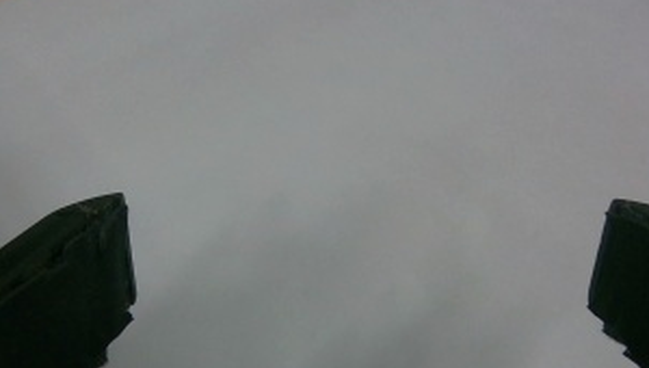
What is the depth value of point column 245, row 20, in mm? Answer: 297 mm
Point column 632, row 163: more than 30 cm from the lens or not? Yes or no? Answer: no
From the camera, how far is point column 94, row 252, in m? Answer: 0.074 m
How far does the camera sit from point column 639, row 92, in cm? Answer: 26.9 cm
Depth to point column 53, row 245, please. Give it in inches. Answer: 2.7 in
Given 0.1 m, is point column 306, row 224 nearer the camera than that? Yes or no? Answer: no
